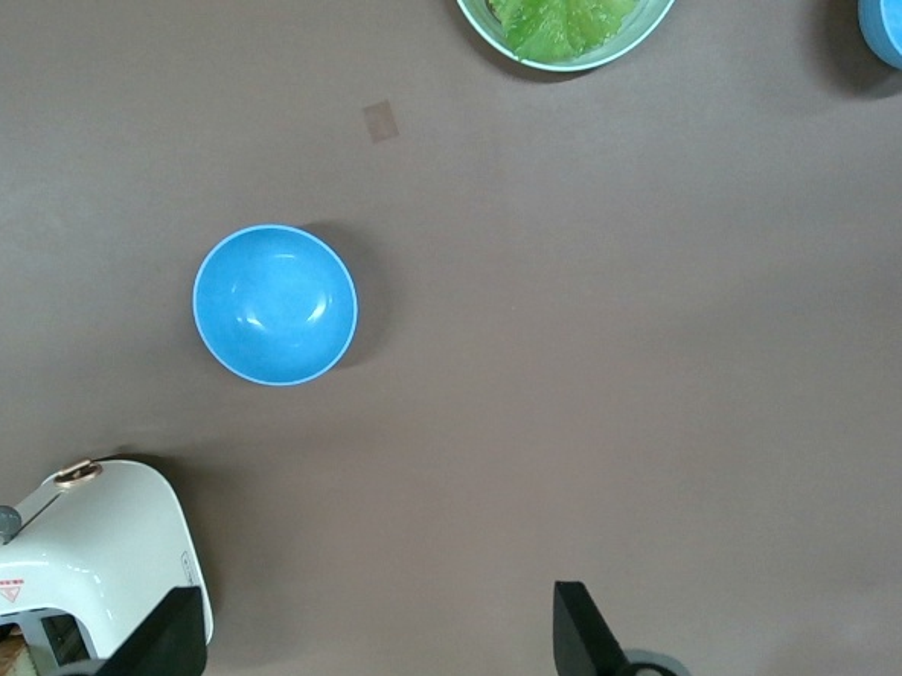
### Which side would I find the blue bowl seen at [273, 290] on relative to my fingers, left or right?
That's left.

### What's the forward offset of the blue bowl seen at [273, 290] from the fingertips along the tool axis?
Still 36.8 cm.

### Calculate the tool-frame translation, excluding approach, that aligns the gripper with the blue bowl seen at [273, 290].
Move the gripper 11.9 cm left and 10.3 cm up.

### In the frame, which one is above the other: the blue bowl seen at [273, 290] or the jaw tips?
The blue bowl seen at [273, 290] appears above the jaw tips in the frame.

